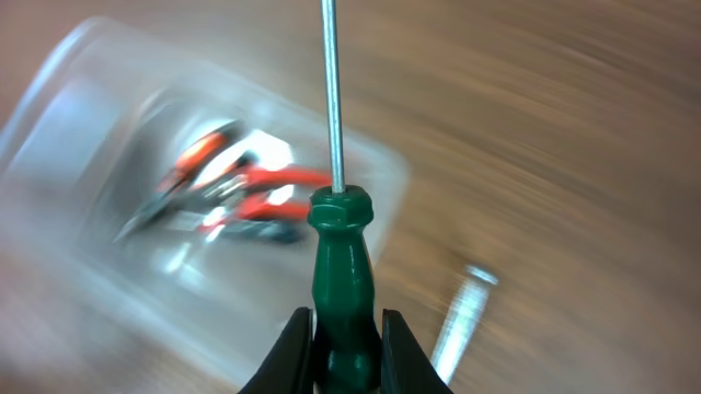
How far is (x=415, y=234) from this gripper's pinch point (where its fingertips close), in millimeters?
246

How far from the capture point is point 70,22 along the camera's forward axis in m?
0.436

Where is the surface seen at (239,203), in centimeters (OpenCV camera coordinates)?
(-10.9, 0.7, 36.0)

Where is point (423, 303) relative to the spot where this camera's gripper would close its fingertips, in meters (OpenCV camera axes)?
(0.069, 0.062, 0.224)

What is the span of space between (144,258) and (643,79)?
52.0 centimetres

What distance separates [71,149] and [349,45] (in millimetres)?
334

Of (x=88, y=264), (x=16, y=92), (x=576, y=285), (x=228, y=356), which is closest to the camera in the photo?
(x=576, y=285)

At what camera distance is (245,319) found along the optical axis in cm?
33.6

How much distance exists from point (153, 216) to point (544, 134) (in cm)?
39.9

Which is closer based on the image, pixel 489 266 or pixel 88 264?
pixel 489 266

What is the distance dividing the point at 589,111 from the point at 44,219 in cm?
57.5

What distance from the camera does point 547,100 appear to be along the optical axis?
0.341m

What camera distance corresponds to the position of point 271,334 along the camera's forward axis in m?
0.331

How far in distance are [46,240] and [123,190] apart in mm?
100

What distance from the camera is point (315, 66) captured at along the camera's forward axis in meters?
0.380

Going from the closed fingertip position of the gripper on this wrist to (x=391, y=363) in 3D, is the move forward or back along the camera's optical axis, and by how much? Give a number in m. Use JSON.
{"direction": "back", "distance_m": 0.028}

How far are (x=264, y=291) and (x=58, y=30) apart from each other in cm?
41.8

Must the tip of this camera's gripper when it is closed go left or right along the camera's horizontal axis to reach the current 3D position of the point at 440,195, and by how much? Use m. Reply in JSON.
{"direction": "right", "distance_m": 0.089}

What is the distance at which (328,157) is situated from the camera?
0.358 metres

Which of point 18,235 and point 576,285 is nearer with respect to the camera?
point 576,285

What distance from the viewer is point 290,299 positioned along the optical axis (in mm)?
335

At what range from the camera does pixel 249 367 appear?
32.7 cm

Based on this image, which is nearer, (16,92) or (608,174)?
(608,174)

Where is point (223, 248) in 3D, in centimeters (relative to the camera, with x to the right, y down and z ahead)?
(-12.3, 5.3, 35.3)

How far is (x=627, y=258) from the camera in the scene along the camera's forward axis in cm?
30.5

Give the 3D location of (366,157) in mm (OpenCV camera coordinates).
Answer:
(19, -38, 353)

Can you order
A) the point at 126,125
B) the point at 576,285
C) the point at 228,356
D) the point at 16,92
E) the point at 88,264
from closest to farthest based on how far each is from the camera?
the point at 576,285 < the point at 228,356 < the point at 88,264 < the point at 126,125 < the point at 16,92
